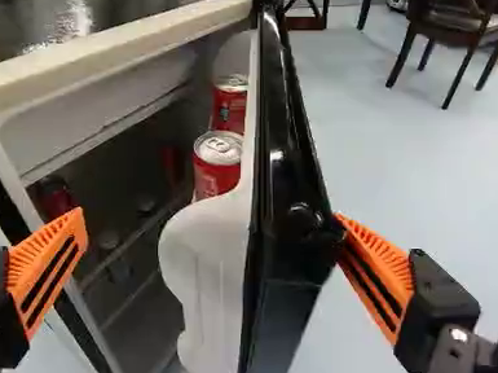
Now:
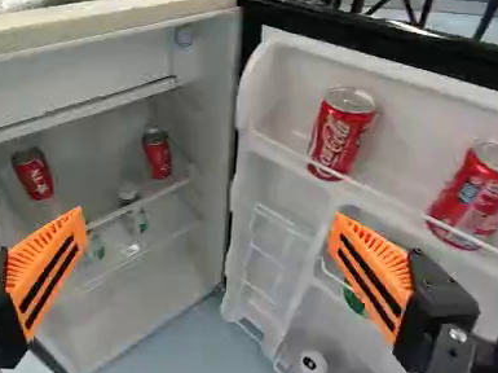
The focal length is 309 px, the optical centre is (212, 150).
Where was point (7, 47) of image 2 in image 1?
[116, 61]
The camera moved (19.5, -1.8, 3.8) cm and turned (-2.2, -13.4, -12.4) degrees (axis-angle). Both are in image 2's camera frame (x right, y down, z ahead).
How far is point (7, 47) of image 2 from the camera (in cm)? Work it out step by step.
In image 1: (116, 61)
Lens distortion: small
Without the rotation = (116, 61) rotated by (2.2, 13.4, 12.4) degrees = (212, 41)
Disparity in x = 212 - 7 = 205 px
Pixels from centre = 212 - 212 = 0 px
Depth = (focal length × move right - pixels from centre × move ahead) / disparity = (309 × 19.5 - 0 × 3.8) / 205 = (6025.5 - 0) / 205 = 6025.5 / 205 = 29.4 cm
